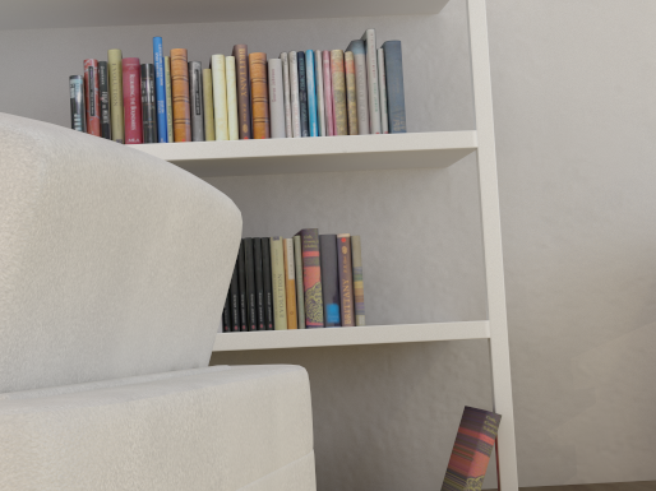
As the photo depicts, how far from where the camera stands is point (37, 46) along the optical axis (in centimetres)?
314

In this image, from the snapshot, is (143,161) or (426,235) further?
(426,235)

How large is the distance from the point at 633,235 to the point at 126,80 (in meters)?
1.52

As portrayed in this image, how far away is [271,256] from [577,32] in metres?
1.21

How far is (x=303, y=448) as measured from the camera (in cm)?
145

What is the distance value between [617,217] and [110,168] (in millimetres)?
2482

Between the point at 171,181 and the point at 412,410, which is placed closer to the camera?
the point at 171,181

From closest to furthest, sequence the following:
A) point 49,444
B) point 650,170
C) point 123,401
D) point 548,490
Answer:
point 49,444 → point 123,401 → point 548,490 → point 650,170

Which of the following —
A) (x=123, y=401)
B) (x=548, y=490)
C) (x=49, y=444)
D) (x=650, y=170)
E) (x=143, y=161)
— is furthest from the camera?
(x=650, y=170)

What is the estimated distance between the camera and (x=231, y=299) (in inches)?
109

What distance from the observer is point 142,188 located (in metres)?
1.15

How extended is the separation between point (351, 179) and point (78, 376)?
2.17 meters

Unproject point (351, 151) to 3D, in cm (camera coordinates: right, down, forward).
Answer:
(6, -23, 277)

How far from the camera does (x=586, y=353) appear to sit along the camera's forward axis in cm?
329

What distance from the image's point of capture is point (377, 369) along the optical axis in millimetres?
3199

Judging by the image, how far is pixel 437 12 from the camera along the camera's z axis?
3288 mm

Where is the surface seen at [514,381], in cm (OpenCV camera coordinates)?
(52, 38, 325)

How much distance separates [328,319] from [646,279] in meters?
1.04

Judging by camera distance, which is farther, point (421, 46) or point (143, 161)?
point (421, 46)

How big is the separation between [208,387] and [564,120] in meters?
2.41

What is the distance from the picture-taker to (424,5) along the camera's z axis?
3.21 metres

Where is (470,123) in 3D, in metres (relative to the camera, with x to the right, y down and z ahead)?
(0.40, -0.35, 3.30)

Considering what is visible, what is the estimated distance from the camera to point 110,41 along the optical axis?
3168 millimetres
